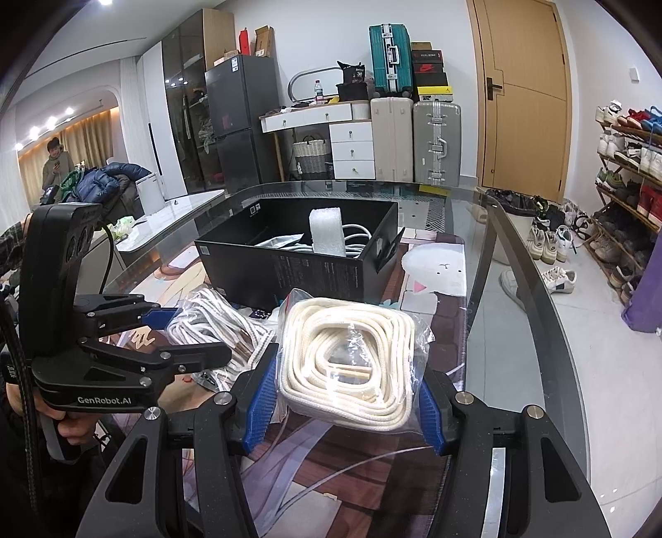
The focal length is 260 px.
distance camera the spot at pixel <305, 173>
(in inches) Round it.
84
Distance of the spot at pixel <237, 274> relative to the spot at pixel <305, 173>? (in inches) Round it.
86
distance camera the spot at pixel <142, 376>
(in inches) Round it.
4
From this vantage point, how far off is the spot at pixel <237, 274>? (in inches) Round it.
9
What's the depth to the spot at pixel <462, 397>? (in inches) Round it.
3
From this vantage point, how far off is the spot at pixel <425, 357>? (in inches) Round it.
4
